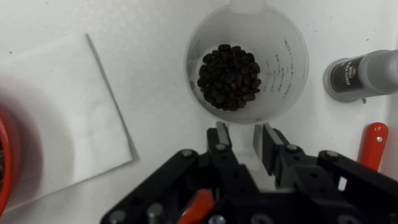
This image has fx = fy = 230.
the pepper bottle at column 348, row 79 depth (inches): 8.5
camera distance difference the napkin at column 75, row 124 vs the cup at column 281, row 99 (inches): 2.3
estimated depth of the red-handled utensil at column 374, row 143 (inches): 9.5
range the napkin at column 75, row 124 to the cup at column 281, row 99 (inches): 8.0
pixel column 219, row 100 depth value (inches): 8.4
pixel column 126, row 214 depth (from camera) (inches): 3.2
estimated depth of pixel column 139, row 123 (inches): 9.5
